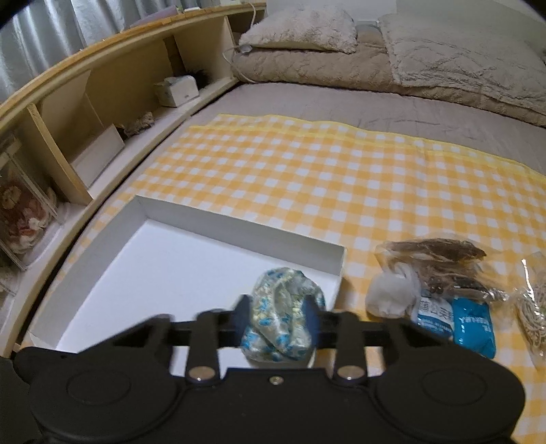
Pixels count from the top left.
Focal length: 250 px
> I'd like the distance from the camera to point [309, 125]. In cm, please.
50.1
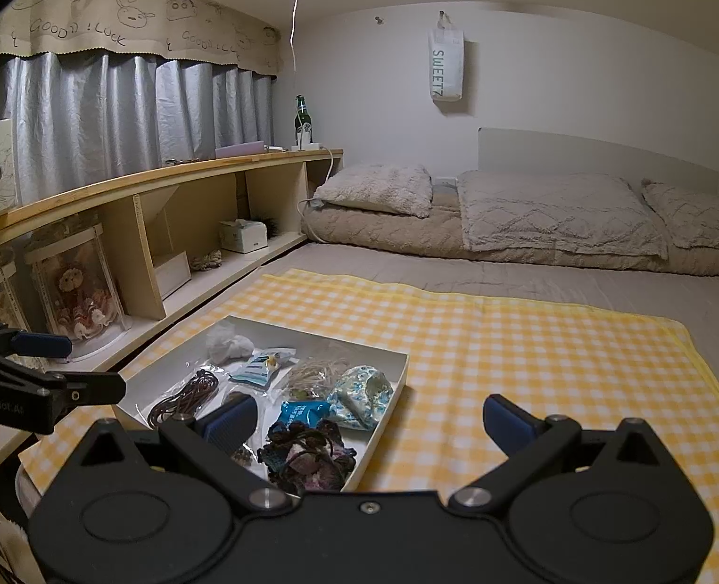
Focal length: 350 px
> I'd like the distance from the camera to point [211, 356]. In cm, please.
51.3
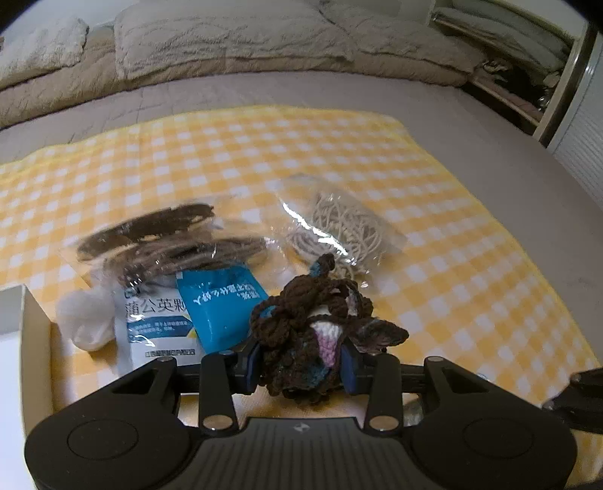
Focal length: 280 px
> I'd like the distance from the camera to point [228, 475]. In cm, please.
4.4
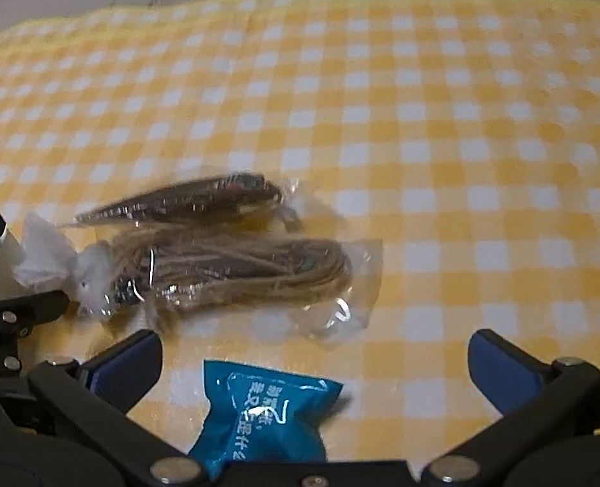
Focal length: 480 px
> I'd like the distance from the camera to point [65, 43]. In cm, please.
46.8
